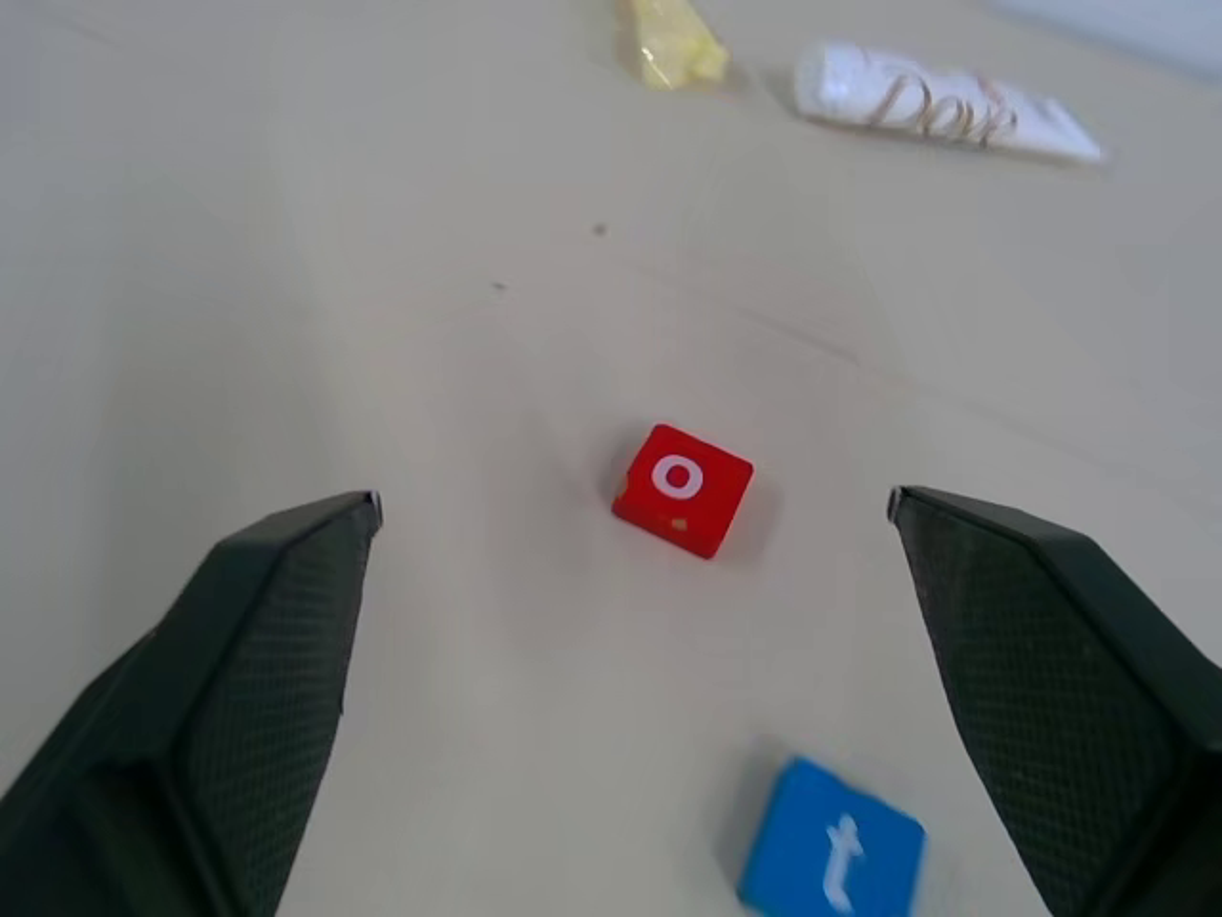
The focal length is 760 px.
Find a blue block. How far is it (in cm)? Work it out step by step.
Position in the image: (833, 854)
Edges: (760, 828), (916, 885)
Apparent size = √((916 - 760)² + (885 - 828)²) = 166 px
True size ≈ 3.3 cm
Depth = focal length × true size / apparent size = 760 × 3.3 / 166 = 15.1 cm
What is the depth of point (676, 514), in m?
0.204
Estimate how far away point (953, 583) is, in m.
0.088
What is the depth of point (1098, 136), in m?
0.385
